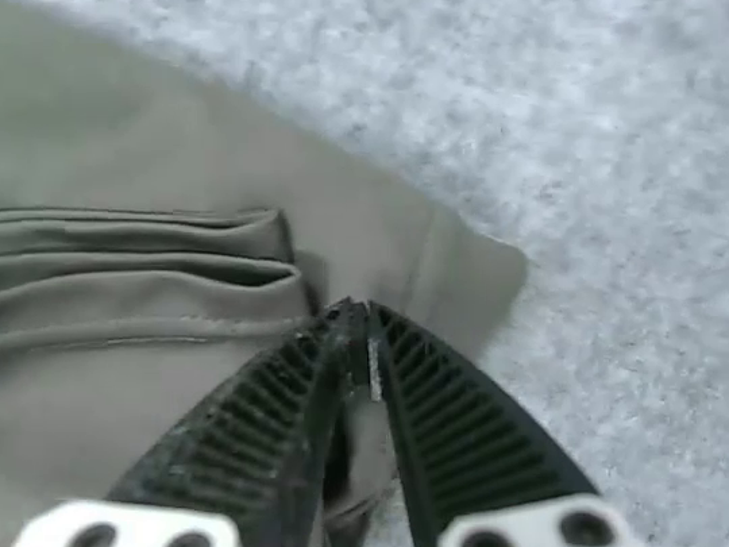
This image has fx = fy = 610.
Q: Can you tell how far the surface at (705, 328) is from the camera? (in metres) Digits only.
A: 0.177
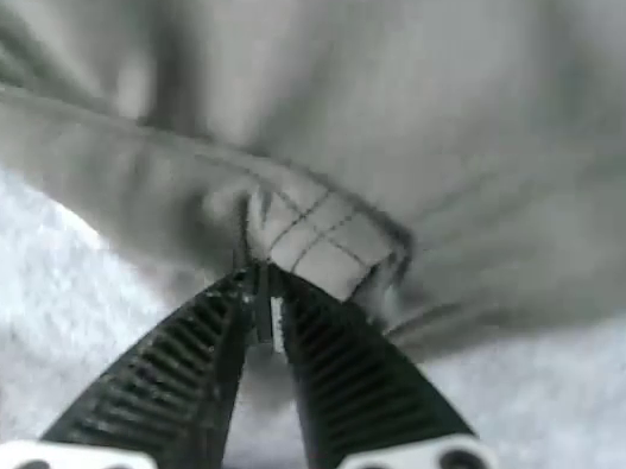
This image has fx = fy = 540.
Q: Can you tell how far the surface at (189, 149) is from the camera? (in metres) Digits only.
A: 0.134
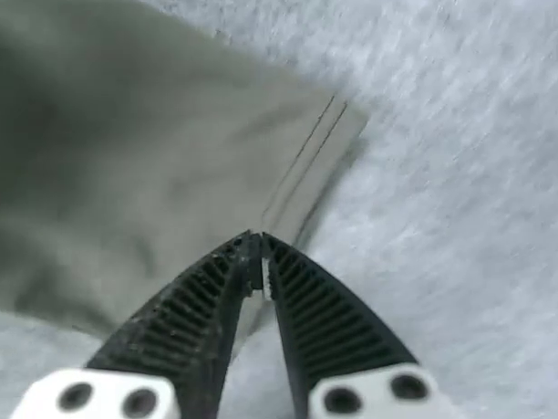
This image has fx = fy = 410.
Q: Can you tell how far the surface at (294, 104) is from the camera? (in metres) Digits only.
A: 0.200
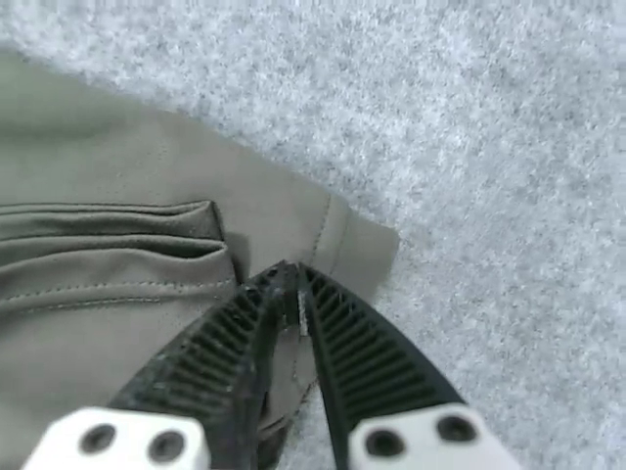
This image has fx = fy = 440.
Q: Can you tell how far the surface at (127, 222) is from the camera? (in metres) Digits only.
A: 0.145
